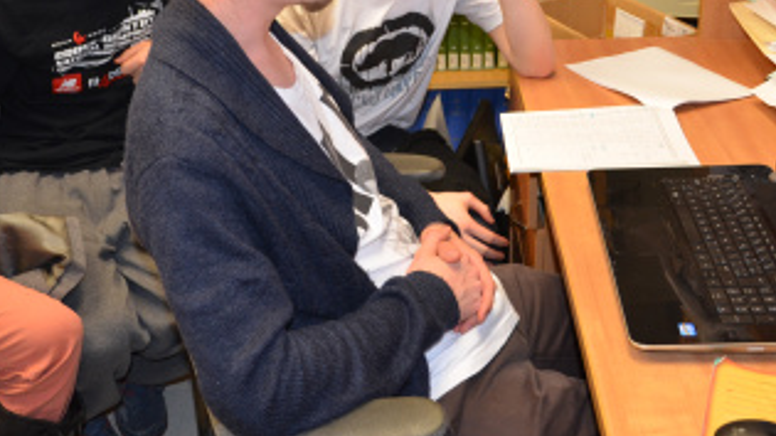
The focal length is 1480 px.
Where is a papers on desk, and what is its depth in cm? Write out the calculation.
Location: (594, 139)
Endpoints: (503, 141), (686, 139)
Size in pixels = sqrt((686 - 503)**2 + (141 - 139)**2) = 183 px
Real size ~ 27.4 cm
Depth = focal length * real size / size in pixels = 1480 * 27.4 / 183 = 221.6 cm
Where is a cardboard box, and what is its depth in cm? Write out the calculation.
Location: (607, 16)
Endpoints: (543, 8), (693, 28)
Size in pixels = sqrt((693 - 543)**2 + (28 - 8)**2) = 151 px
Real size ~ 29.8 cm
Depth = focal length * real size / size in pixels = 1480 * 29.8 / 151 = 292.1 cm
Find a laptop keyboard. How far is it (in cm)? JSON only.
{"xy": [737, 252], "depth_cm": 192.5}
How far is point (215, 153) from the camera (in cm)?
177.0
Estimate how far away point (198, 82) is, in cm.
181.3
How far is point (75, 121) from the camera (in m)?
2.529
